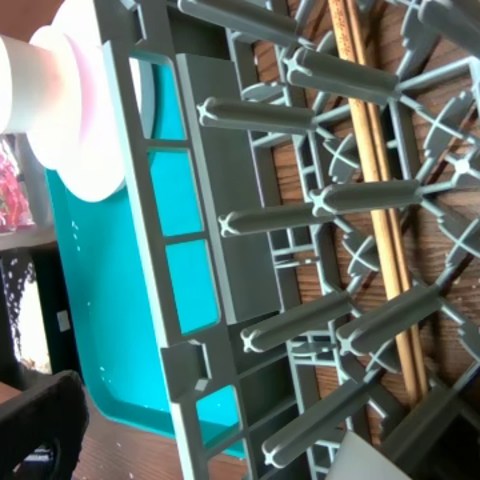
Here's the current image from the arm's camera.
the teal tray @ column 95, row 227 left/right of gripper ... left
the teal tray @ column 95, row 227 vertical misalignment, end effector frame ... 108 mm down
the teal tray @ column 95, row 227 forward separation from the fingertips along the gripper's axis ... 347 mm
